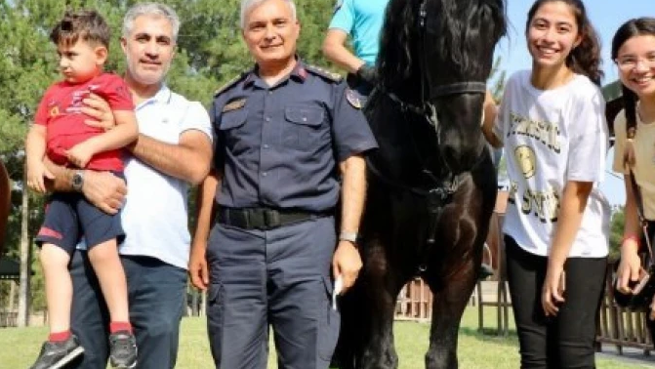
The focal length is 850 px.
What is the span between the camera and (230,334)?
11.8 ft

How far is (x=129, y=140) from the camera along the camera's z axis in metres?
3.45

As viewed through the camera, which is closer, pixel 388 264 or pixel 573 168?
pixel 573 168

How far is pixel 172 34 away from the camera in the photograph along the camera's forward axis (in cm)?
371

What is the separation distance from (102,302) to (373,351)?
5.32ft

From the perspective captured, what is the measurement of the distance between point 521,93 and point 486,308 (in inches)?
1267

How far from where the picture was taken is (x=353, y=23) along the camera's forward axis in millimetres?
5551

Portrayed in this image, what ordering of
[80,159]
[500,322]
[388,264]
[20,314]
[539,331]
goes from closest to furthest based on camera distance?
[80,159], [539,331], [388,264], [500,322], [20,314]

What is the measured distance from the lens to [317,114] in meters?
3.73

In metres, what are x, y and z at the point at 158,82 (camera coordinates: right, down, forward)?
(-0.77, -0.46, 3.82)

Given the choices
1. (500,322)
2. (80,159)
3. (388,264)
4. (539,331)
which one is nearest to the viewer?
(80,159)

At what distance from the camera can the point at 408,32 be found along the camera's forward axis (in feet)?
14.3

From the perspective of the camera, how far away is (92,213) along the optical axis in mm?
3427

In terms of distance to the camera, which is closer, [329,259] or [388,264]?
[329,259]

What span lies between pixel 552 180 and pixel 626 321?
1272 cm

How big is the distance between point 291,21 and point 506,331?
16.5 meters

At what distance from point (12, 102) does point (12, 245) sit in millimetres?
8632

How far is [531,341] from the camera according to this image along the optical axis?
13.0ft

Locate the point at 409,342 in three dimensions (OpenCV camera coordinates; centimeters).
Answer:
(148, 288, 1594)

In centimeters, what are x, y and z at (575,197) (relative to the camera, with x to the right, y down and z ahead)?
(104, 5, 374)

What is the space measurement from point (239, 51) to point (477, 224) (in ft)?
95.2

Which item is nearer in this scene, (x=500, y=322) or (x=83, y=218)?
(x=83, y=218)

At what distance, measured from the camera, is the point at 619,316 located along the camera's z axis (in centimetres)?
1548
